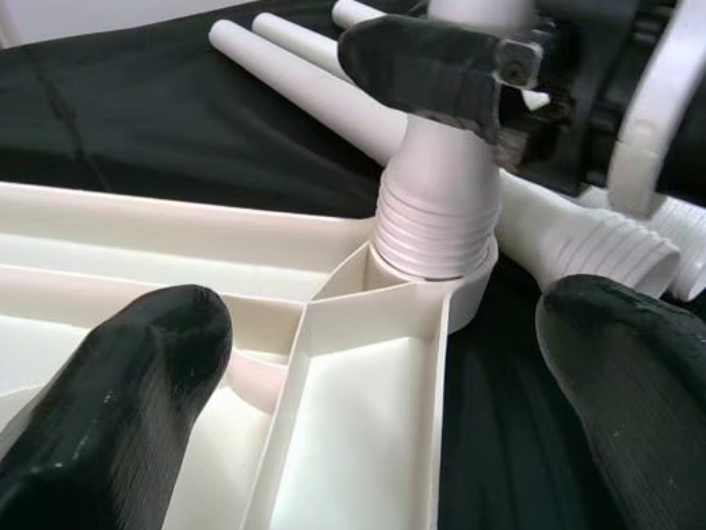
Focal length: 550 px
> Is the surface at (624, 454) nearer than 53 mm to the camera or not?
nope
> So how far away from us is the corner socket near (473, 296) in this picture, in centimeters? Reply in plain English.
The corner socket near (473, 296) appears at a camera distance of 25.2 cm.
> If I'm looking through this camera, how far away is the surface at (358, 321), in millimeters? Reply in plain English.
The camera sees the surface at (358, 321) at a depth of 245 mm.
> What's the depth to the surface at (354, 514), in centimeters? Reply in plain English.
The depth of the surface at (354, 514) is 19.7 cm.
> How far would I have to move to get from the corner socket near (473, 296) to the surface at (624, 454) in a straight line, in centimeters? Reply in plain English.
The actual distance between the corner socket near (473, 296) and the surface at (624, 454) is close to 17.6 cm.
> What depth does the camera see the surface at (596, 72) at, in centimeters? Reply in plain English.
Along the camera's viewing axis, the surface at (596, 72) is 13.5 cm out.
